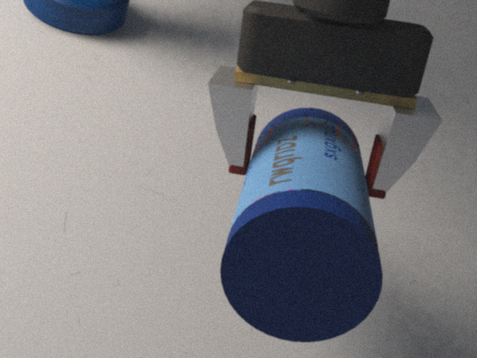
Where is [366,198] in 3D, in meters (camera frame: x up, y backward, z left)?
(-0.009, -0.251, -0.059)

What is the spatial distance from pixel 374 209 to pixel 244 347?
0.213 metres

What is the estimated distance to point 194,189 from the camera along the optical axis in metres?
0.452

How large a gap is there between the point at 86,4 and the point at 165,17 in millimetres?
126

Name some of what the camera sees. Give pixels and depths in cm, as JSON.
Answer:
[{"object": "bottle", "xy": [303, 232], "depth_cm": 21.4}]

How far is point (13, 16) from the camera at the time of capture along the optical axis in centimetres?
54.9

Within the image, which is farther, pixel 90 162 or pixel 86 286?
pixel 90 162

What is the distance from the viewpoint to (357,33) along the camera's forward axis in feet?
0.837

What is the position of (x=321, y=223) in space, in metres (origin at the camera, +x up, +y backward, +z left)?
(-0.017, -0.211, -0.032)

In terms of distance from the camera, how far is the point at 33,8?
21.72 inches

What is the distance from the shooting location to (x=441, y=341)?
417 mm

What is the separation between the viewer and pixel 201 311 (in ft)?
1.206

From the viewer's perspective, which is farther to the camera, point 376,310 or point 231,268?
point 376,310

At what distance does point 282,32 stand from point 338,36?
0.026m

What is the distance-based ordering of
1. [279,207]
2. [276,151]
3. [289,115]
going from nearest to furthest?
[279,207] < [276,151] < [289,115]

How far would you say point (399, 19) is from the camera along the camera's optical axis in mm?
908

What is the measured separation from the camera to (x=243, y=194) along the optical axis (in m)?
0.256

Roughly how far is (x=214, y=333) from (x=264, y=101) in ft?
0.969
